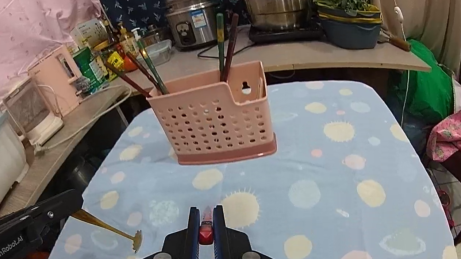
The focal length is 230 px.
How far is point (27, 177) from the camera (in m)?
0.480
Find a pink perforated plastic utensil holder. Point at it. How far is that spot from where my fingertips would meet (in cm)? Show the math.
Where the fingertips would meet: at (209, 221), depth: about 12.9 cm
Pink perforated plastic utensil holder: at (216, 121), depth: about 34.9 cm
Forward = object depth - fingertip depth = 34.9 - 12.9 = 22.0 cm
Right of the fingertips: about 1.3 cm
Down from the fingertips: about -9.4 cm
Straight-line distance = sqrt(forward^2 + right^2 + down^2) = sqrt(22.0^2 + 1.3^2 + (-9.4)^2) = 24.0 cm
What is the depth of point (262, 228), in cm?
28.4
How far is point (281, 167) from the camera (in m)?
0.348
